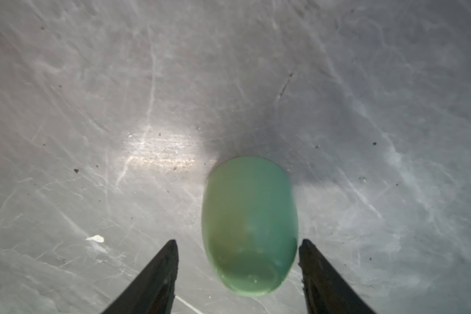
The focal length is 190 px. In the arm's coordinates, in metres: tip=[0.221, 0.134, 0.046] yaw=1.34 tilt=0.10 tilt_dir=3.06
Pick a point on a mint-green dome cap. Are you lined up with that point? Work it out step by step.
Mint-green dome cap: at (250, 226)
Spot straight below the gripper: (239, 250)
Error right in the picture: about 0.005 m
Error up in the picture: about 0.017 m
Picture right, in the arm's axes = (cos(yaw), sin(yaw)) = (cos(1.34), sin(1.34)) = (0.229, 0.973)
Picture up, in the arm's axes = (-sin(yaw), cos(yaw)) = (-0.973, 0.229)
Move = error right * picture right + error up * picture up = 0.005 * (0.229, 0.973) + 0.017 * (-0.973, 0.229) = (-0.015, 0.009) m
New position = tip + move = (0.221, 0.134) + (-0.015, 0.009) = (0.206, 0.143) m
Length of the move = sqrt((-0.015)^2 + 0.009^2) = 0.017 m
Lined up (within 0.02 m)? 0.017 < 0.02, so yes
